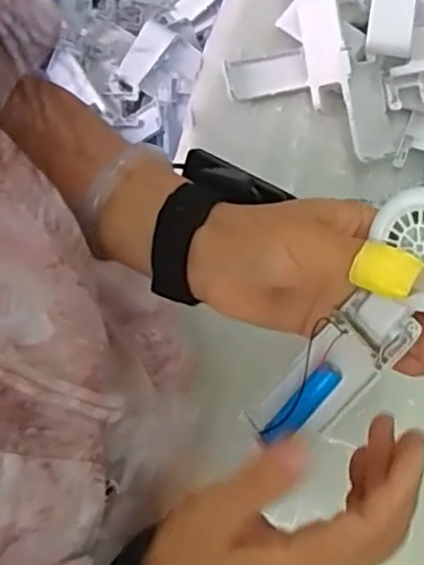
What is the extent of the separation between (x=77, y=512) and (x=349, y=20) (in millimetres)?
432

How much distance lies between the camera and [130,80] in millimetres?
744

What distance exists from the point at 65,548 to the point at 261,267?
0.490 feet

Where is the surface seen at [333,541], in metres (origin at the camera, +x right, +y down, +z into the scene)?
(0.056, 0.112, 0.320)

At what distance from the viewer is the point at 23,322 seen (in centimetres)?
29.7

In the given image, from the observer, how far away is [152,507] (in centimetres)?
45.0

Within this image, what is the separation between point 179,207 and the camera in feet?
1.169

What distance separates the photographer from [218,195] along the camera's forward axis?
361mm

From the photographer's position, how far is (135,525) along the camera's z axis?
1.452 feet

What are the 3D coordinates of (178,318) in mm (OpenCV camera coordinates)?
(-21, 22, 481)

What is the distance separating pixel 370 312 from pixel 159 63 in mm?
493

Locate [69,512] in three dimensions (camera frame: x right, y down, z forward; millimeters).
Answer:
(-62, 99, 335)

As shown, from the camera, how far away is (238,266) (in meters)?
0.329

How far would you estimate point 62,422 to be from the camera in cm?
32.7

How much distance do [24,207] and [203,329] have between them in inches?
7.85

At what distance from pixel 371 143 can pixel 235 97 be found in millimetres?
127

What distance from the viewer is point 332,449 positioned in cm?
53.8

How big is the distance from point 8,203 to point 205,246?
9.4 centimetres
